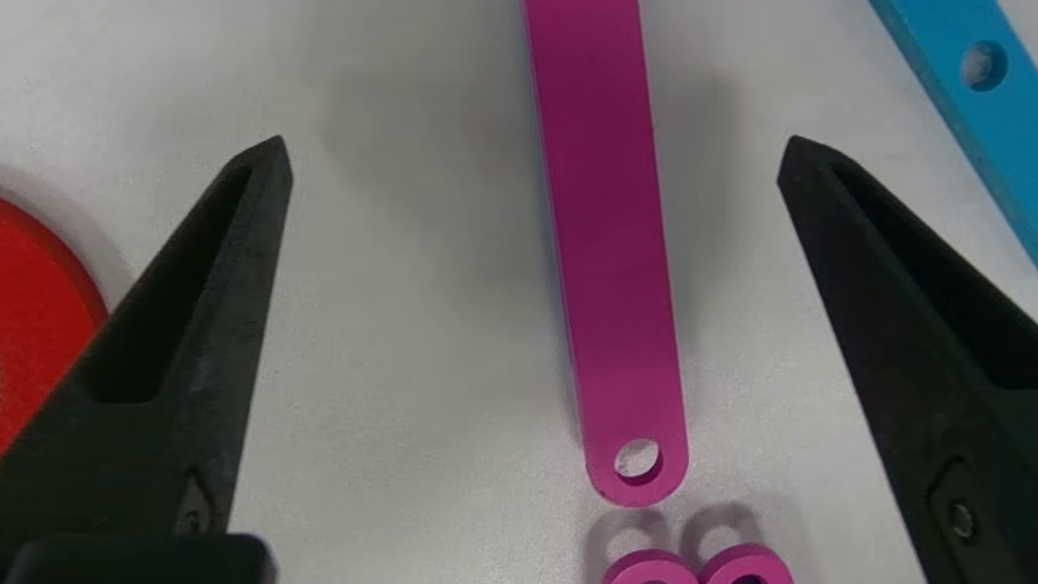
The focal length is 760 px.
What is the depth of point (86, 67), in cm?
13.4
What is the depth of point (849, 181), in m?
0.109
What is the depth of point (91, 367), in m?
0.078
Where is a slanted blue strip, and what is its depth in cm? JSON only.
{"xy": [963, 40], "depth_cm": 14.7}
